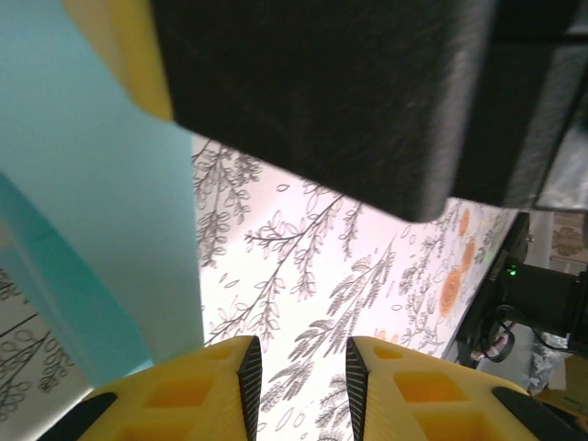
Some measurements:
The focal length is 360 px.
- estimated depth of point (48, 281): 8 cm.
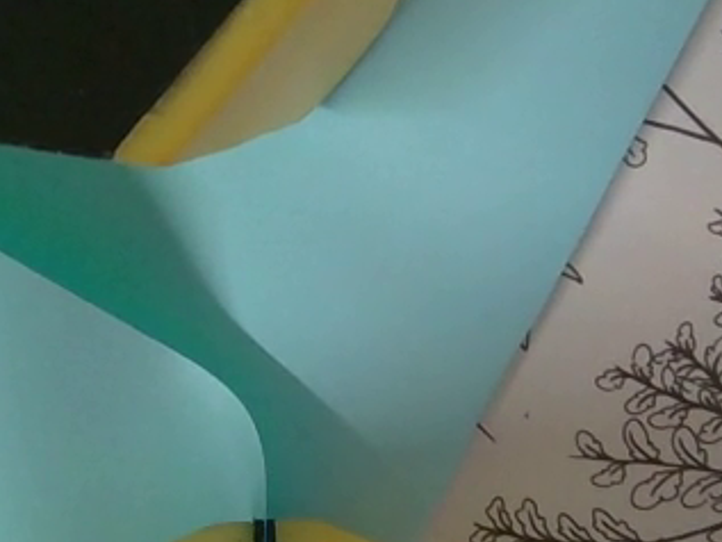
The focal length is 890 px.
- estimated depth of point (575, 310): 10 cm.
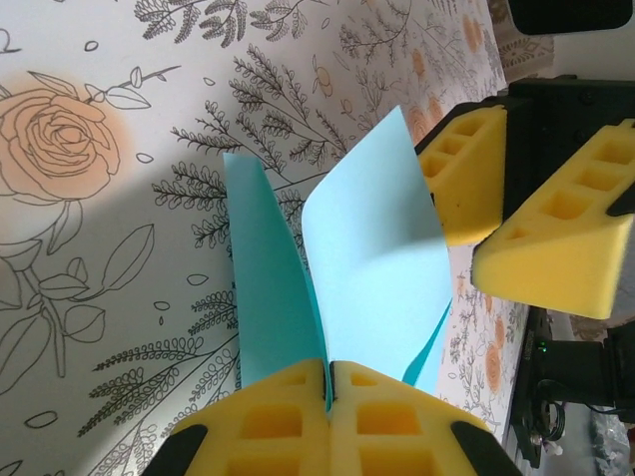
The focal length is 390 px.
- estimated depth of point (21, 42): 9 cm.
